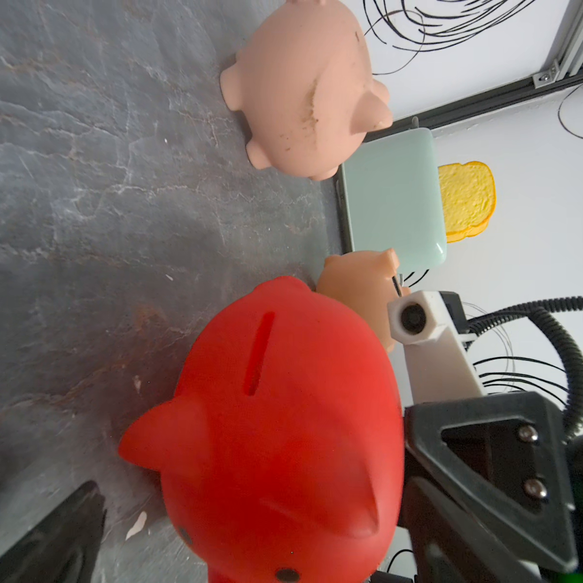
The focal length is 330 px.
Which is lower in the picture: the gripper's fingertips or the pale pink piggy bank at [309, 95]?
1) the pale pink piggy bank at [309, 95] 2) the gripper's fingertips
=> 2
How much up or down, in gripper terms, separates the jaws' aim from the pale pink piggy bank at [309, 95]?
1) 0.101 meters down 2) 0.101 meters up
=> 2
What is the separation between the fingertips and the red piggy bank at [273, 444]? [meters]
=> 0.015 meters
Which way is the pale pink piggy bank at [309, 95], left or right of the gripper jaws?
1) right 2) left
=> 1
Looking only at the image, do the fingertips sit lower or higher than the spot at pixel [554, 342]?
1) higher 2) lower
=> 2
